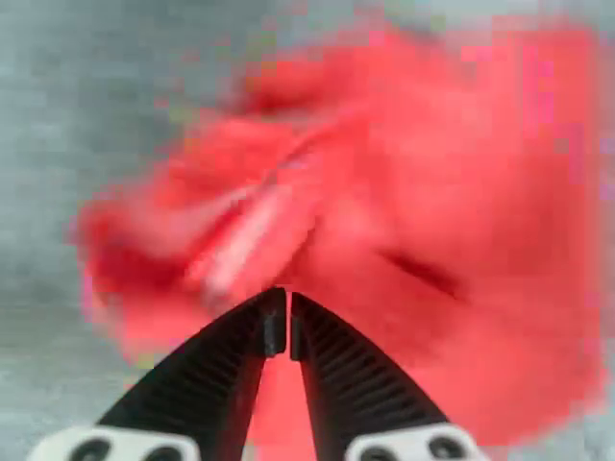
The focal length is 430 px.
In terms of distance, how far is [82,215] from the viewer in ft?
0.515

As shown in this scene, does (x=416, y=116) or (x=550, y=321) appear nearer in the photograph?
(x=416, y=116)

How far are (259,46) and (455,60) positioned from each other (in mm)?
58

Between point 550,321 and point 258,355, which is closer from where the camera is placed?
point 258,355

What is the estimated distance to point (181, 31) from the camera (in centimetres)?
12.8

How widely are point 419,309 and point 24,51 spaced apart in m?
0.162

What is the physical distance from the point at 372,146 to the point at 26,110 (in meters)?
0.113

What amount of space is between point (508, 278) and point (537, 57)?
3.09 inches

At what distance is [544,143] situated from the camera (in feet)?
0.460

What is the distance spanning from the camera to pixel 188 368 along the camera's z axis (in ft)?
0.312

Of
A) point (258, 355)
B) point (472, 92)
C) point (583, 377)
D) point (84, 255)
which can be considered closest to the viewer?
point (258, 355)

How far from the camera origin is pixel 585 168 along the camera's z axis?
5.65 inches

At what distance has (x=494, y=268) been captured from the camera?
6.39 inches

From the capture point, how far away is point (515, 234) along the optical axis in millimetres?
156

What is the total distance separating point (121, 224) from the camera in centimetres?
15.7

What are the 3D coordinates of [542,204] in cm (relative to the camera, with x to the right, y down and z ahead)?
(7.8, -0.9, 15.0)

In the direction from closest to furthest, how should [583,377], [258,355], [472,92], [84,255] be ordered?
[258,355]
[472,92]
[84,255]
[583,377]

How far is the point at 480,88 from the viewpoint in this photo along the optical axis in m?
0.133

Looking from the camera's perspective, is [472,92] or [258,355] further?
[472,92]

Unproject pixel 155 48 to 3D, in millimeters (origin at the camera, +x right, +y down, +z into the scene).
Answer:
(-48, -55, 130)

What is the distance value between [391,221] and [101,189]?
0.336ft

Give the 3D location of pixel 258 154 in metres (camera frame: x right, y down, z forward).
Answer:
(-0.020, -0.026, 0.145)

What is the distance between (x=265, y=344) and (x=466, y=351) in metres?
0.099
